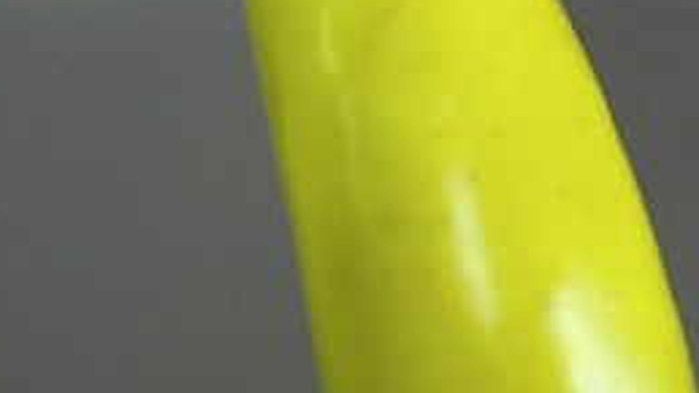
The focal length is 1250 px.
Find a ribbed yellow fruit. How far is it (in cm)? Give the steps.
Position in the image: (491, 310)
Edge pixels: (302, 261), (642, 206)
Apparent span = √((642 − 302)² + (261 − 206)²) = 344 px
Real span ≈ 3.5 cm
Distance from the camera = focal length × real span ÷ apparent span = 1250 × 3.5 ÷ 344 = 12.7 cm
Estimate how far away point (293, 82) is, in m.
0.135
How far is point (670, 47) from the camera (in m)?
0.337
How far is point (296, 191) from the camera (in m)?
0.131
